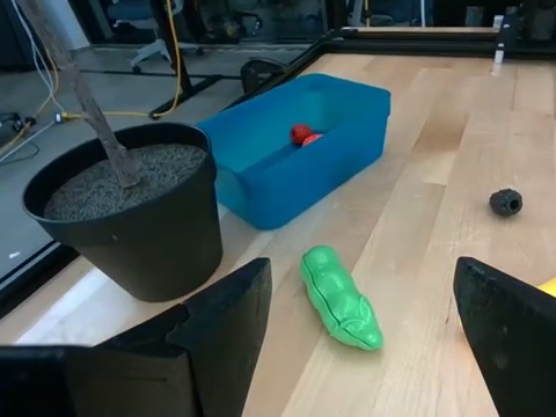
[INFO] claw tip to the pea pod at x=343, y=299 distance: 12.8 cm
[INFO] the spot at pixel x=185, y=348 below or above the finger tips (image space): below
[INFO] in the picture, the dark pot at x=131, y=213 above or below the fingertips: above
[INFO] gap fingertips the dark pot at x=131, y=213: 16.2 cm
